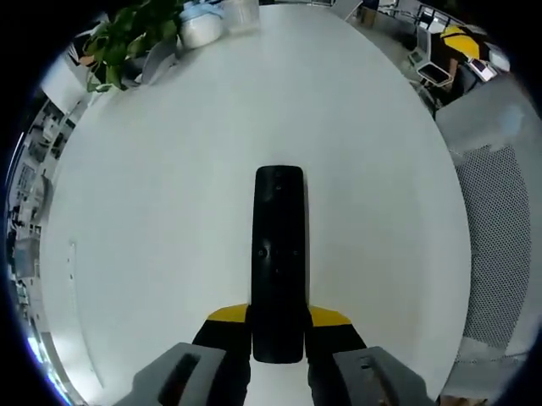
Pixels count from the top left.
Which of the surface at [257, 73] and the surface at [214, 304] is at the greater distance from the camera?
surface at [257, 73]

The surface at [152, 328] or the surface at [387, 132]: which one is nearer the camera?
surface at [152, 328]

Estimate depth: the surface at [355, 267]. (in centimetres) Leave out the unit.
13.2

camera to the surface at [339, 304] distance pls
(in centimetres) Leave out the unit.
12.6

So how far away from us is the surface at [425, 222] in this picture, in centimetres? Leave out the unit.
13.7

